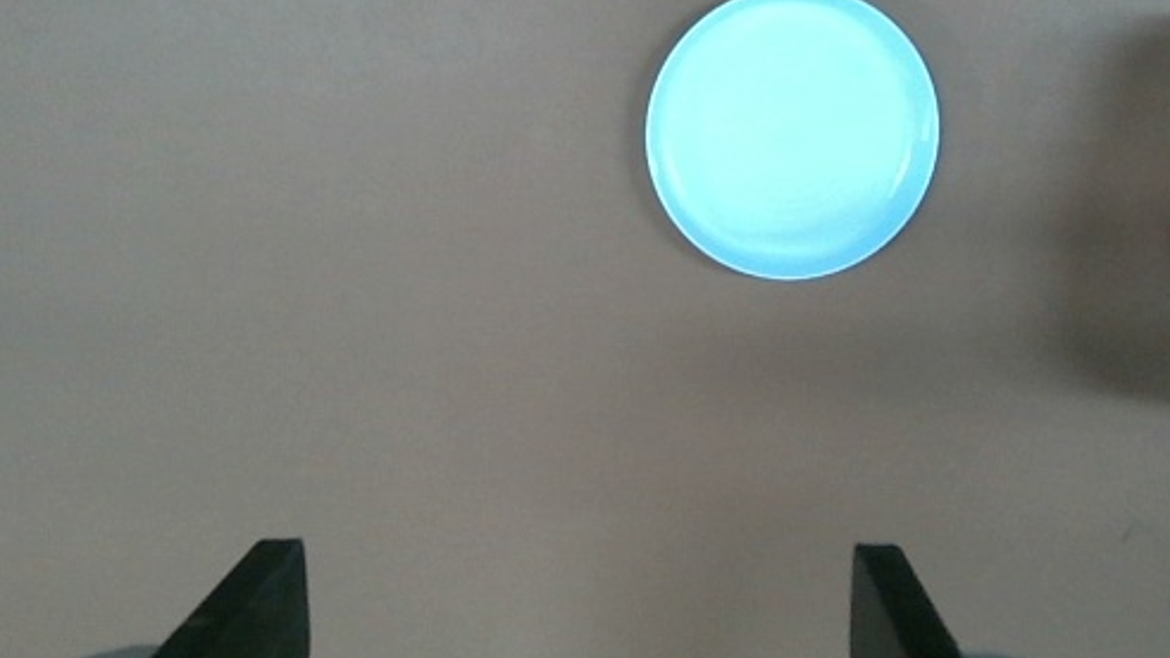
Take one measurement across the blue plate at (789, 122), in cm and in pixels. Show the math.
True size ≈ 18.5 cm
Opposite edges: (646, 132), (937, 132)
Size in pixels = 937 − 646 = 291 px
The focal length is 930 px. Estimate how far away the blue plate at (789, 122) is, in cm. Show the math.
Depth = focal length × true size / size in pixels = 930 × 18.5 / 291 = 59.1 cm
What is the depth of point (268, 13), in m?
0.591
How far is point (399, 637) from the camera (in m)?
0.661
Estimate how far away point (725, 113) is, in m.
0.598
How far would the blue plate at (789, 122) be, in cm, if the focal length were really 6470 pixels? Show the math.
Depth = focal length × true size / size in pixels = 6470 × 18.5 / 291 = 411.3 cm
